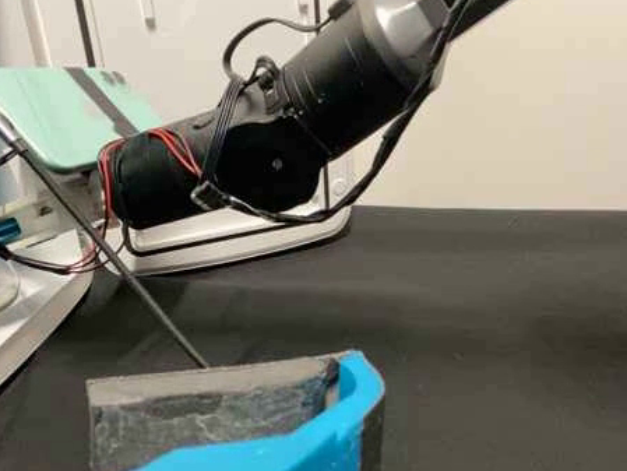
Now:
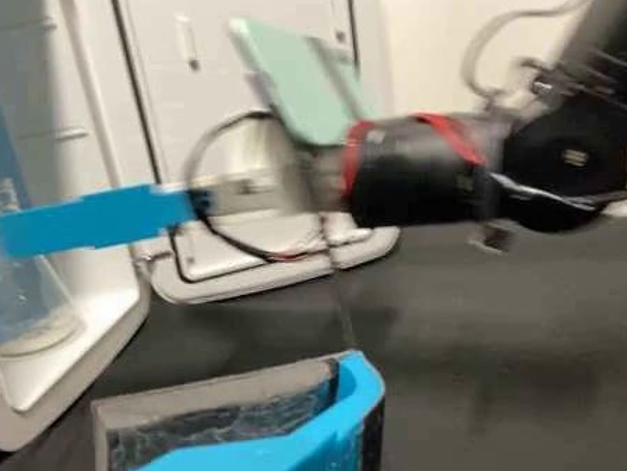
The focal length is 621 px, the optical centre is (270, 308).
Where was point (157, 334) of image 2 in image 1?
[102, 306]
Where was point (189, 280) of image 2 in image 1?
[137, 251]
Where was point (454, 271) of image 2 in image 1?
[404, 255]
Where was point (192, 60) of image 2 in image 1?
[148, 19]
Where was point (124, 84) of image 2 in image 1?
[75, 39]
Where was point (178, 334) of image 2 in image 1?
[125, 307]
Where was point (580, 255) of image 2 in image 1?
[523, 244]
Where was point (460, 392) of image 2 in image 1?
[412, 374]
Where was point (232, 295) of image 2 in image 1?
[182, 269]
